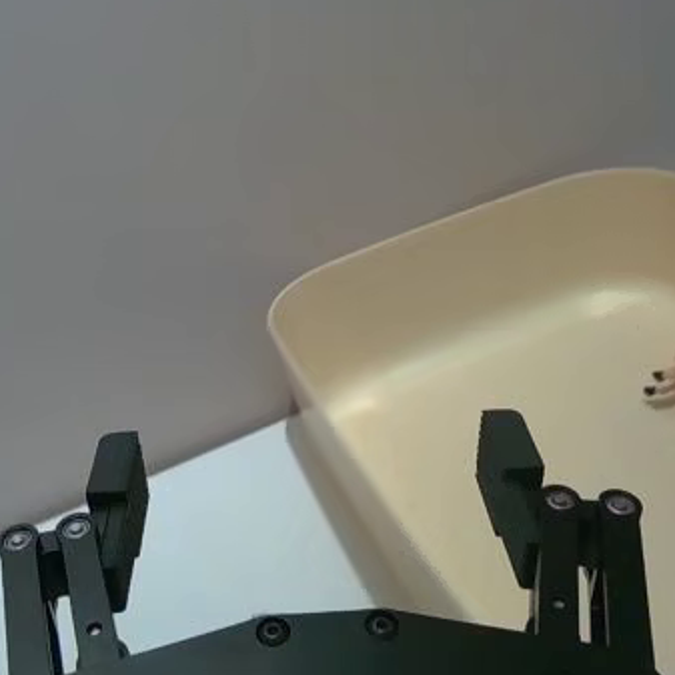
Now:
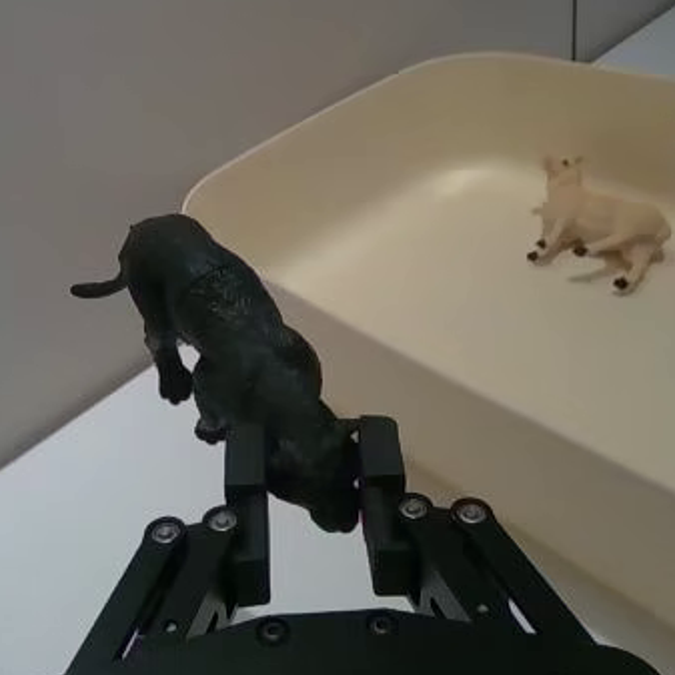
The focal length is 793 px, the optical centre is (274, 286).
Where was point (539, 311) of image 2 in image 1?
[631, 464]
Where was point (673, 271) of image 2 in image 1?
out of view
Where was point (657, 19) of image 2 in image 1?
out of view
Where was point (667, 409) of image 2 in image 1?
out of view
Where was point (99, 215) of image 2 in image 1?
[198, 294]
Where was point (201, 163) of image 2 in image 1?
[307, 256]
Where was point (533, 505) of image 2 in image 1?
out of view
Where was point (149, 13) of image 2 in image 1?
[258, 119]
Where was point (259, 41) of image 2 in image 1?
[378, 146]
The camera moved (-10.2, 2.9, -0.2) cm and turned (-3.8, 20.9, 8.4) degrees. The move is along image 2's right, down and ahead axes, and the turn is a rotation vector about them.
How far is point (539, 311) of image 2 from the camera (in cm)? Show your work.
Same point in image 1: (631, 464)
Lens distortion: small
Without the rotation = (631, 464) rotated by (3.8, -20.9, -8.4) degrees = (335, 367)
Shift in x = 335 - 539 = -204 px
Pixels from centre = 335 - 274 = 61 px
Depth = (focal length * move right - pixels from centre * move ahead) / shift = (793 * (-10.2) - 61 * (-0.2)) / (-204) = (-8088.6 - (-12.2)) / (-204) = -8076.4 / (-204) = 39.6 cm
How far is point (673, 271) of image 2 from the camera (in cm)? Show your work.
Same point in image 1: out of view, so can't triangulate
Estimated depth ≈ 40.2 cm
